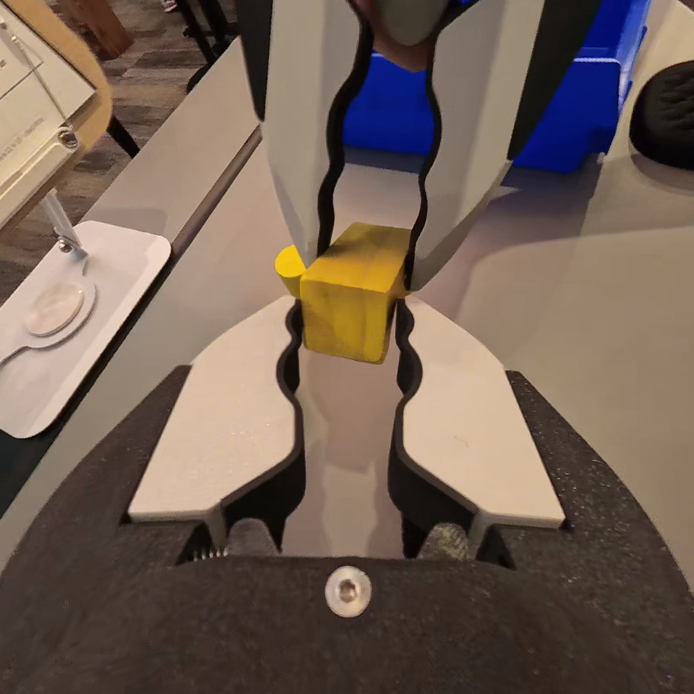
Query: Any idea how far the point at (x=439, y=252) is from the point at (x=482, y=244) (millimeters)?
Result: 209mm.
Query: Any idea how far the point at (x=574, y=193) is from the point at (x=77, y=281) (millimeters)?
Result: 491mm.
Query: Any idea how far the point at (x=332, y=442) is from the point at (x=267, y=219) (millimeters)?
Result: 240mm.
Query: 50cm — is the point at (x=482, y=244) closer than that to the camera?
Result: Yep.
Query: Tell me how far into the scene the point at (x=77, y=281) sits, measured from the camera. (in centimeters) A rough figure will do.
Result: 40cm.
